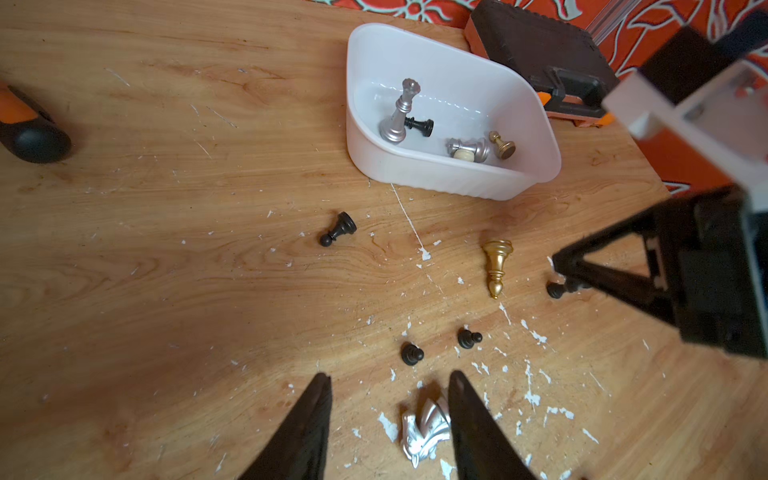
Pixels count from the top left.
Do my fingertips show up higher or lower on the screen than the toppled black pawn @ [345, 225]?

lower

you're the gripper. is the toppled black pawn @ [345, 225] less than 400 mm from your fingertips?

yes

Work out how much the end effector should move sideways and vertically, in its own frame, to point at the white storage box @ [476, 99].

right 120 mm / up 74 mm

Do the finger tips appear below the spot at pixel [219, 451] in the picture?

no

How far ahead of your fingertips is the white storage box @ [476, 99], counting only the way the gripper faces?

342 mm

